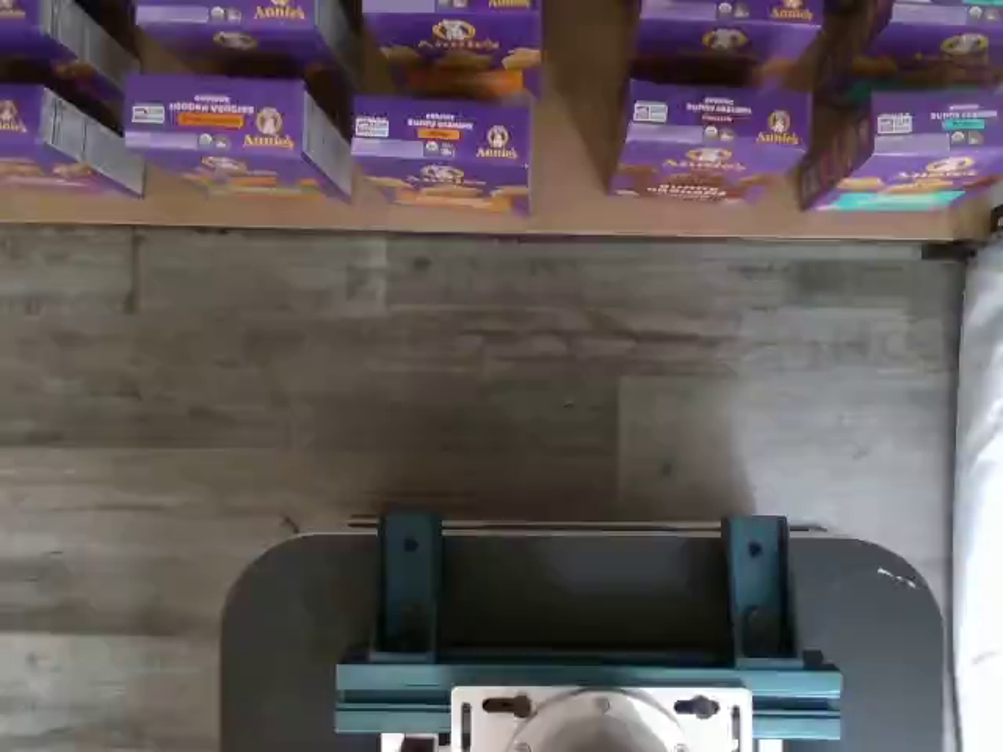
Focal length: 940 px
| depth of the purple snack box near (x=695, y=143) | 0.718 metres |
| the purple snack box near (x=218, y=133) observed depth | 0.721 metres |
